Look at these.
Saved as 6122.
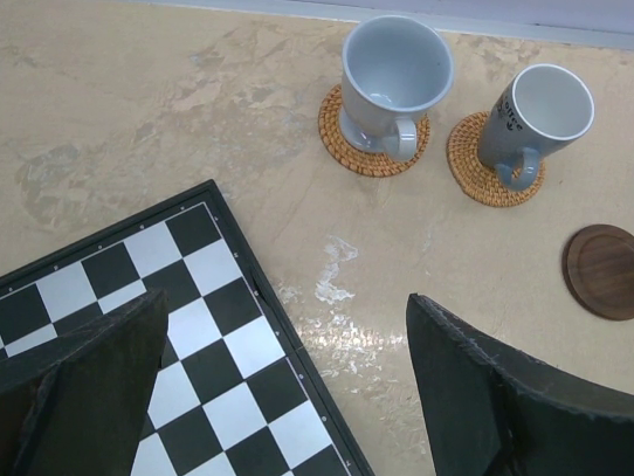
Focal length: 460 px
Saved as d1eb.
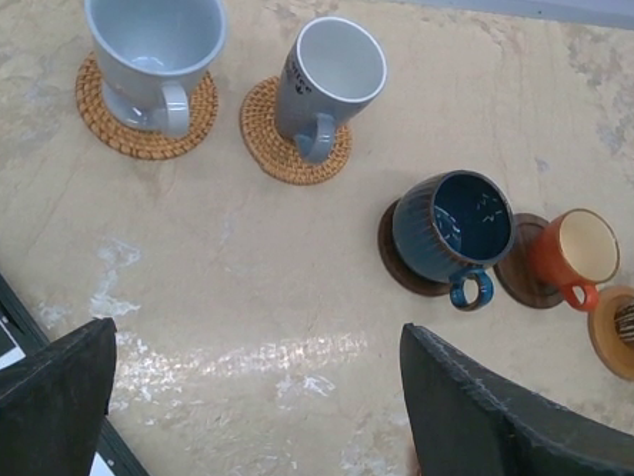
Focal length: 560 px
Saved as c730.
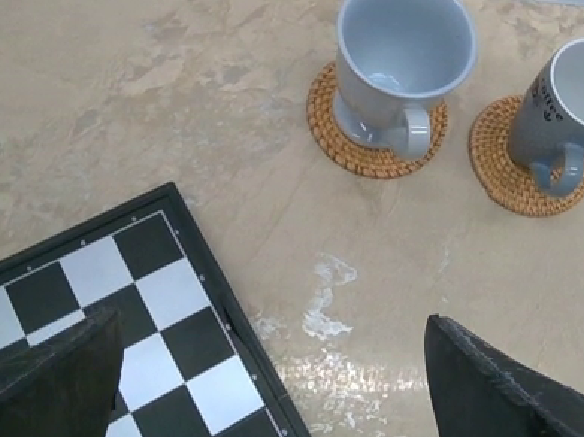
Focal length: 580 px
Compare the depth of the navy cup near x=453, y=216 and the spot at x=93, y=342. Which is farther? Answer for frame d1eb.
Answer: navy cup near x=453, y=216
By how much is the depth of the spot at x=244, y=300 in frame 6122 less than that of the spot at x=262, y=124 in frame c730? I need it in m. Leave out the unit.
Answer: 0.075
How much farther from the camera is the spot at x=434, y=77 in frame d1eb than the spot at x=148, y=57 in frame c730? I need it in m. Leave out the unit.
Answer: 0.105
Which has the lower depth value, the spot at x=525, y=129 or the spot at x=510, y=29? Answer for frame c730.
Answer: spot at x=525, y=129
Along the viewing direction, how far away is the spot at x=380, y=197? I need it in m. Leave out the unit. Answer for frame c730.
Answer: 0.425
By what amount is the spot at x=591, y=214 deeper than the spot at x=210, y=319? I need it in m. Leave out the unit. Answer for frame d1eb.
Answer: 0.087
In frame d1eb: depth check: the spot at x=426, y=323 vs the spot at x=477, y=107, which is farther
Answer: spot at x=477, y=107
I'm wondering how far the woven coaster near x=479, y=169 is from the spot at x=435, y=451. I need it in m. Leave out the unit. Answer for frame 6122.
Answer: 0.360
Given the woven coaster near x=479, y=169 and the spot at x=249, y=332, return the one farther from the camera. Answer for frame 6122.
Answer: woven coaster near x=479, y=169
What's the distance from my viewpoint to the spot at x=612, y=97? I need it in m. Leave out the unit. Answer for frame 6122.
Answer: 0.482
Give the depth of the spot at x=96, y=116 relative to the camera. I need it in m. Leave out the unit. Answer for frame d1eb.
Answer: 0.405
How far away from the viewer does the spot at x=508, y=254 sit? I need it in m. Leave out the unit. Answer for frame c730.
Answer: 0.419
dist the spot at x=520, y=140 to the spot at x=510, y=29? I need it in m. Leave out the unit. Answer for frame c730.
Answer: 0.128
